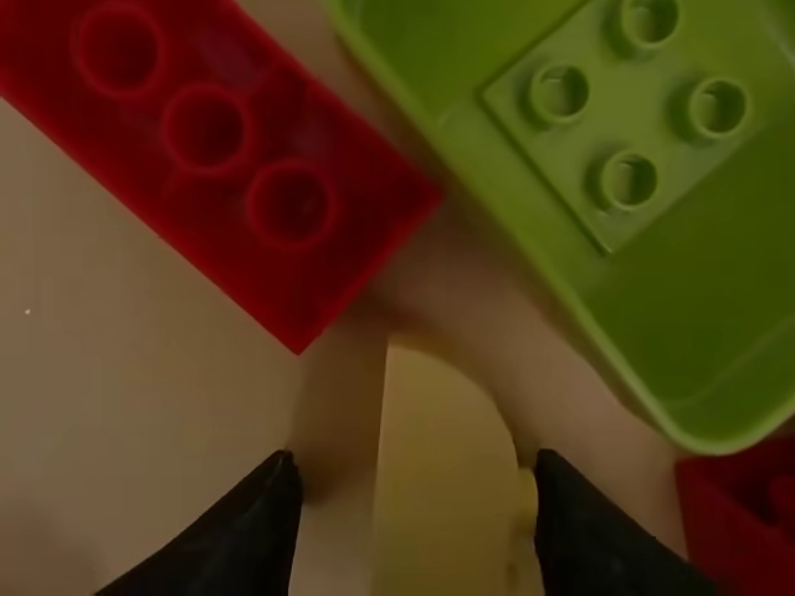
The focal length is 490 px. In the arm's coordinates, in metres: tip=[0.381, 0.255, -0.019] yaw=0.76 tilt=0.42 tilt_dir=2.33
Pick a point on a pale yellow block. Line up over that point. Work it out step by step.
Pale yellow block: at (449, 484)
Going straight down, the gripper lands at: (410, 478)
Error right in the image ≈ 0.006 m
Error up in the image ≈ 0.005 m
Image right, in the arm's axes = (cos(yaw), sin(yaw)) = (cos(0.76), sin(0.76)) = (0.725, 0.689)
Image up, in the arm's axes = (-sin(yaw), cos(yaw)) = (-0.689, 0.725)
Move = error right × image right + error up × image up = 0.006 × (0.725, 0.689) + 0.005 × (-0.689, 0.725) = (0.001, 0.008) m
Target = tip + move = (0.381, 0.255) + (0.001, 0.008) = (0.382, 0.263) m
Length of the move = √(0.001² + 0.008²) = 0.008 m
Already lined up (within 0.02 m)? 0.008 < 0.02, so yes
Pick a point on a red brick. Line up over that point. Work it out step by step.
Red brick: at (249, 162)
Going straight down, the gripper lands at: (410, 478)
Error right in the image ≈ -0.025 m
Error up in the image ≈ 0.057 m
Image right, in the arm's axes = (cos(yaw), sin(yaw)) = (cos(0.76), sin(0.76)) = (0.725, 0.689)
Image up, in the arm's axes = (-sin(yaw), cos(yaw)) = (-0.689, 0.725)
Move = error right × image right + error up × image up = -0.025 × (0.725, 0.689) + 0.057 × (-0.689, 0.725) = (-0.057, 0.024) m
Target = tip + move = (0.381, 0.255) + (-0.057, 0.024) = (0.324, 0.279) m
Length of the move = √((-0.057)² + 0.024²) = 0.062 m
Already lined up (within 0.02 m)? 0.062 ≥ 0.02, so no
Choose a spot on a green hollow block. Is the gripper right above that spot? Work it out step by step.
Green hollow block: at (695, 287)
Going straight down, the gripper lands at: (410, 478)
Error right in the image ≈ 0.041 m
Error up in the image ≈ 0.037 m
Image right, in the arm's axes = (cos(yaw), sin(yaw)) = (cos(0.76), sin(0.76)) = (0.725, 0.689)
Image up, in the arm's axes = (-sin(yaw), cos(yaw)) = (-0.689, 0.725)
Move = error right × image right + error up × image up = 0.041 × (0.725, 0.689) + 0.037 × (-0.689, 0.725) = (0.004, 0.055) m
Target = tip + move = (0.381, 0.255) + (0.004, 0.055) = (0.385, 0.310) m
Length of the move = √(0.004² + 0.055²) = 0.055 m
Lined up (within 0.02 m)? 0.055 ≥ 0.02, so no
